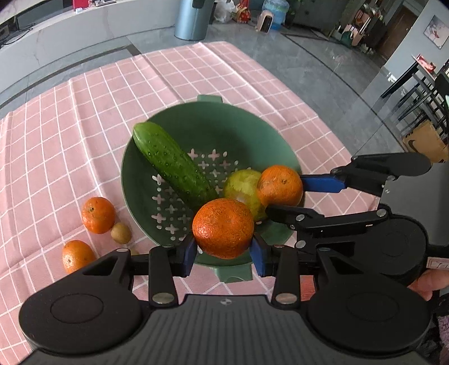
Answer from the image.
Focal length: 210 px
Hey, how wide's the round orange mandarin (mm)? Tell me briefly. Around 40 mm, I'd say.
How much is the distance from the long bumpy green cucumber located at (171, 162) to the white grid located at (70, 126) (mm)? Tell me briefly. Straight line: 234 mm.
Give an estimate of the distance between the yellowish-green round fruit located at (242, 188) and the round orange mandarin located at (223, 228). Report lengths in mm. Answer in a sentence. The distance is about 110 mm.
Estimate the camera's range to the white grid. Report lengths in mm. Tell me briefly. Depth: 274 mm.
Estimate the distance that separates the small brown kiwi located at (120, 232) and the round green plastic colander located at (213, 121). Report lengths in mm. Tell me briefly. Estimated: 182 mm.
